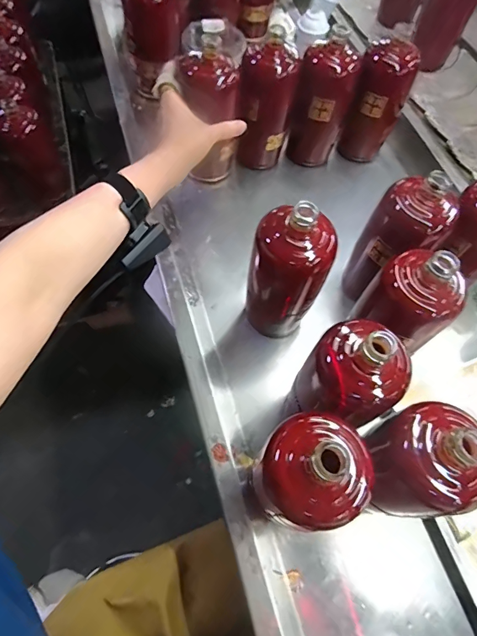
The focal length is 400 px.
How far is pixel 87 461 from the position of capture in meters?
1.08

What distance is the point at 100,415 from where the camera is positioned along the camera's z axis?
1.12 meters

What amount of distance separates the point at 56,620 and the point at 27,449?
0.71m

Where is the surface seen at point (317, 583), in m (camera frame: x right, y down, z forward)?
(0.078, 0.261, 0.394)

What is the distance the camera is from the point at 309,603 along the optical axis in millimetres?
386

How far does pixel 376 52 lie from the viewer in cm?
56.7

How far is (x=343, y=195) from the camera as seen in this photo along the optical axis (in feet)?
2.21

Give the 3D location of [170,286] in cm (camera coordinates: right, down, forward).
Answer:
(-9.1, -4.2, 53.8)

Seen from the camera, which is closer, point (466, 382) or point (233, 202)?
point (466, 382)

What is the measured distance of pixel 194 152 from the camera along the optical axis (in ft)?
1.59

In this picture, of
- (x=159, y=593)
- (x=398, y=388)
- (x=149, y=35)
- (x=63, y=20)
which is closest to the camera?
(x=398, y=388)

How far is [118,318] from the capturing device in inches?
45.83

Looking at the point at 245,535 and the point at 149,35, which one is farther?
the point at 149,35

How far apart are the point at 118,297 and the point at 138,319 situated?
0.288 ft

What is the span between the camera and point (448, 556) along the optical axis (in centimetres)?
40.0

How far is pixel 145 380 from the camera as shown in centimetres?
116.5

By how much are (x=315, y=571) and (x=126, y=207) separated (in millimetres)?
415

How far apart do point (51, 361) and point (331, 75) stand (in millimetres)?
938

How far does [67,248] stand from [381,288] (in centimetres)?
29.9

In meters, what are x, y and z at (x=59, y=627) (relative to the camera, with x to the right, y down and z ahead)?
(-0.190, 0.329, 0.424)

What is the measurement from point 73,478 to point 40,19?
1251 millimetres

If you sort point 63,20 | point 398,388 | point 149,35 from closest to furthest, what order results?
point 398,388
point 149,35
point 63,20

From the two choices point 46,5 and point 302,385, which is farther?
point 46,5
